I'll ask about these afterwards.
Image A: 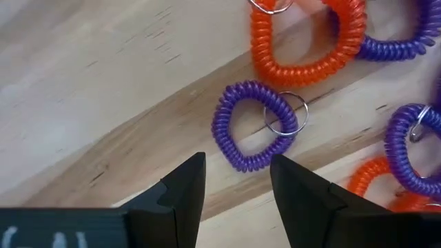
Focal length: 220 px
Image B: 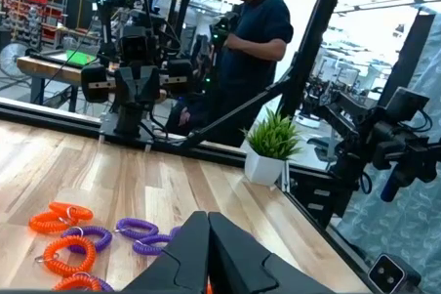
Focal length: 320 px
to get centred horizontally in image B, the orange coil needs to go right.
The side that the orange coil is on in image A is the right.
